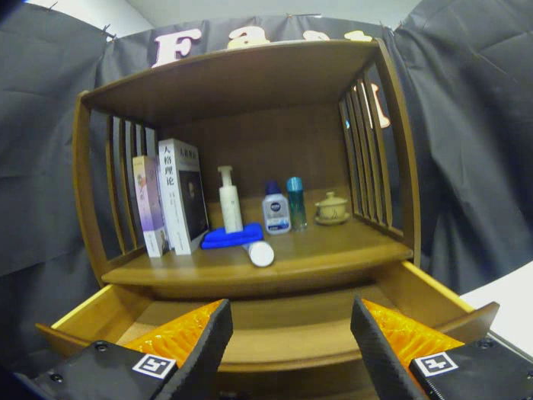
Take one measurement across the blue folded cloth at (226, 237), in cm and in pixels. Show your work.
True span ≈ 13.4 cm
Edges: (202, 241), (263, 232)
Span in the image = √((263 − 202)² + (241 − 232)²) = 62 px
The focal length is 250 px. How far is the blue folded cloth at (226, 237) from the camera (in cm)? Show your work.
Distance from the camera = focal length × true span / span in the image = 250 × 13.4 / 62 = 54.0 cm
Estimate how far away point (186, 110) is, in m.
0.538
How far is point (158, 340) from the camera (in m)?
0.085
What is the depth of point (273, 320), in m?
0.401
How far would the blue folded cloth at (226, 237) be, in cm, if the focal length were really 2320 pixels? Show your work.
Distance from the camera = focal length × true span / span in the image = 2320 × 13.4 / 62 = 501.4 cm
